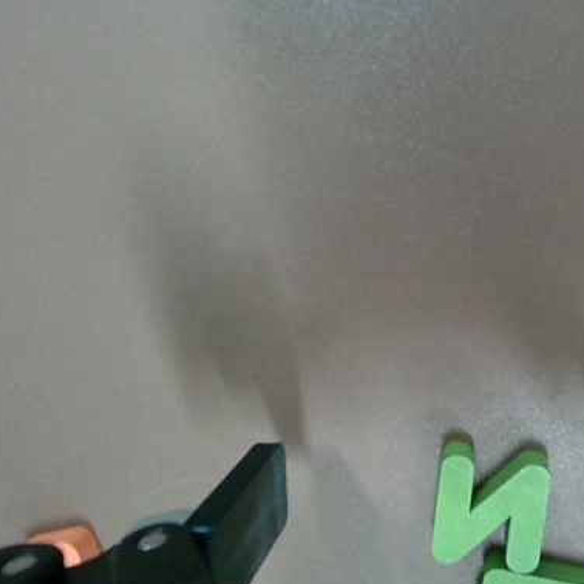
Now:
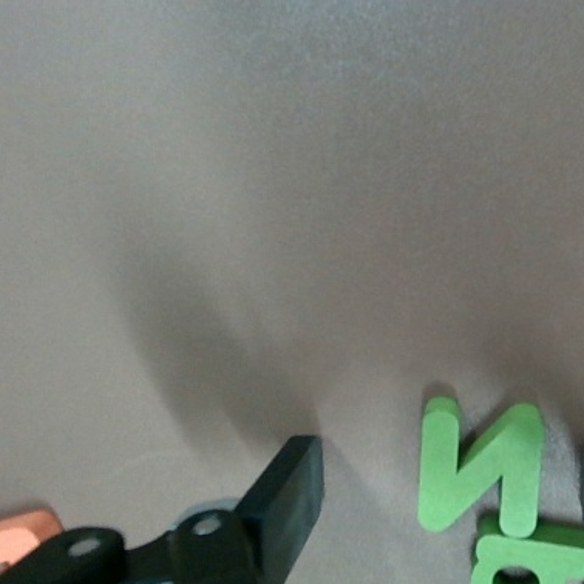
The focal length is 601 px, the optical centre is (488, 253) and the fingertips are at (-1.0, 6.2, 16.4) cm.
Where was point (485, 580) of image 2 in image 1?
out of view
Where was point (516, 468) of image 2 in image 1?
[524, 510]
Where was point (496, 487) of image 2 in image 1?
[504, 526]
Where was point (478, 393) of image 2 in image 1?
[491, 439]
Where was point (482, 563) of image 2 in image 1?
out of view
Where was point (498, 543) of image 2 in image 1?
[503, 576]
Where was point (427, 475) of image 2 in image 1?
[442, 512]
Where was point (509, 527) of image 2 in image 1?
[514, 563]
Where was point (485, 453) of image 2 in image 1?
[497, 495]
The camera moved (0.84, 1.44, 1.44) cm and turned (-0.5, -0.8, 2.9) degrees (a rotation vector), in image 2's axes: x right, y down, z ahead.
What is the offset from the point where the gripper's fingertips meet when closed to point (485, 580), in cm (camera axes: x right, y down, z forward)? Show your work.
In image 1: out of view, so can't triangulate
Depth ≈ 15.0 cm
Right of the camera = (x - centre x) * depth / focal length = (485 - 488) * 15.0 / 601 = -0.1 cm
Down from the camera = (y - centre y) * depth / focal length = (580 - 253) * 15.0 / 601 = 8.2 cm
From the fingertips = (right, down, depth) - fingertips = (-0.1, 8.2, 15.0) - (-1.0, 6.2, 16.4) = (0.9, 2.0, -1.4) cm
Would closing now pinch that exact spot? no
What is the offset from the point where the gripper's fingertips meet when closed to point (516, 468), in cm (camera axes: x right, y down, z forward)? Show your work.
In image 1: (524, 510)
Lens distortion: small
Without the rotation = (524, 510) rotated by (0.5, 0.8, -2.9) degrees = (545, 502)
Shift in y = 502 - 468 = 34 px
Pixels from centre = 502 - 253 = 249 px
Depth = (focal length * move down - pixels from centre * move ahead) / shift = (601 * 1.44 - 249 * 1.44) / 34 = (865.44 - 358.56) / 34 = 506.88 / 34 = 14.9 cm
Right of the camera = (x - centre x) * depth / focal length = (516 - 488) * 14.9 / 601 = 0.7 cm
Down from the camera = (y - centre y) * depth / focal length = (468 - 253) * 14.9 / 601 = 5.3 cm
From the fingertips = (right, down, depth) - fingertips = (0.7, 5.3, 14.9) - (-1.0, 6.2, 16.4) = (1.7, -0.9, -1.5) cm
Would closing now pinch that exact spot? yes
